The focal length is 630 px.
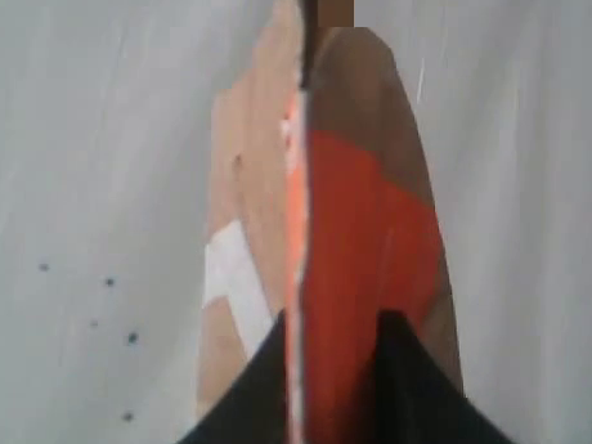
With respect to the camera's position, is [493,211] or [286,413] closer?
[286,413]

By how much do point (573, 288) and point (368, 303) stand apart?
70.8 centimetres

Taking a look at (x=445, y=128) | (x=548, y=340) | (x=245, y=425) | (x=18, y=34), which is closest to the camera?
(x=245, y=425)

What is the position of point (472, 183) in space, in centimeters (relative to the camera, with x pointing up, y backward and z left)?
(4.1, -66.6, -18.9)

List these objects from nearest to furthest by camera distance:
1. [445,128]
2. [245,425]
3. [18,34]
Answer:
[245,425] < [18,34] < [445,128]

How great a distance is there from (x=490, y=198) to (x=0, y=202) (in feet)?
1.578

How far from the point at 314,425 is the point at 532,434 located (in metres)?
0.753

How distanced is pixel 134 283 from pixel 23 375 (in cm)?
12.3

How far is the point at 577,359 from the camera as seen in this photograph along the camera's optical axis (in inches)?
29.93

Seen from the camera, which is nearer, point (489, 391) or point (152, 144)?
point (152, 144)

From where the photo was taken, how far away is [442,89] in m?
0.640

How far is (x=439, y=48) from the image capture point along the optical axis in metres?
0.634

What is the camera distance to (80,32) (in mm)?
576

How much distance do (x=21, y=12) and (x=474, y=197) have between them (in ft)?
1.542

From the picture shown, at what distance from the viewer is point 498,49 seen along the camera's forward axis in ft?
2.149

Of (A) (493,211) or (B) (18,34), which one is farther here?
(A) (493,211)

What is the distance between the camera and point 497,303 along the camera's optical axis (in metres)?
0.701

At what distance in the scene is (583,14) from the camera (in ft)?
2.238

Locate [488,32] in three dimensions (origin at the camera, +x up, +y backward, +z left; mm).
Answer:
(199, -649, -203)

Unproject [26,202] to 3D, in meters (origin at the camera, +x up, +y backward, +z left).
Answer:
(0.018, -0.584, 0.240)

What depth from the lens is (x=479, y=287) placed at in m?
0.689

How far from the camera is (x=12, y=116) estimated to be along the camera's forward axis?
0.571m

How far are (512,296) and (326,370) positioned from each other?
26.09 inches
